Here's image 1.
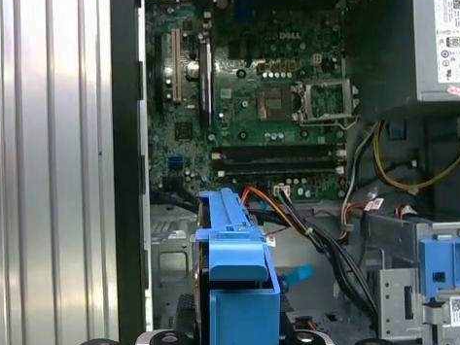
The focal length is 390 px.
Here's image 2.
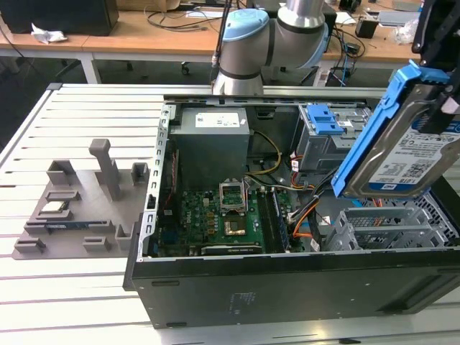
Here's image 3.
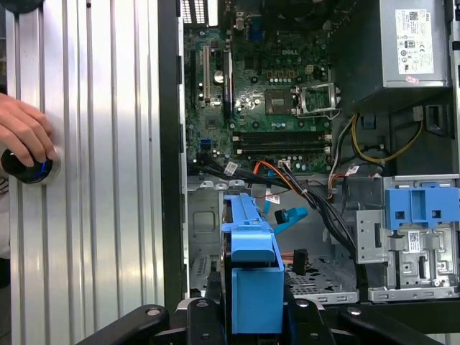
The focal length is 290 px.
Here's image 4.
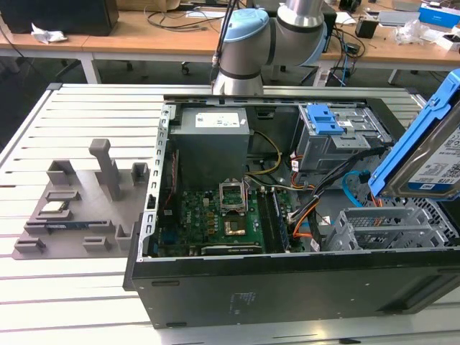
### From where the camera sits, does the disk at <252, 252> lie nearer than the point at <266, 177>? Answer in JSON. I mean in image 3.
{"estimate": true}

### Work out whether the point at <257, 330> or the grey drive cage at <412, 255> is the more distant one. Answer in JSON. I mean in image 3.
{"estimate": "grey drive cage at <412, 255>"}

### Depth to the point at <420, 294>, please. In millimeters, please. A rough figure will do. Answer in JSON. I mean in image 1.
{"estimate_mm": 337}

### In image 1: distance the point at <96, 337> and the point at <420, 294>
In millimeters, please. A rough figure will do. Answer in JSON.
{"estimate_mm": 366}

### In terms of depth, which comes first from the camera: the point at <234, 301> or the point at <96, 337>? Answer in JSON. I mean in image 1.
{"estimate": "point at <234, 301>"}

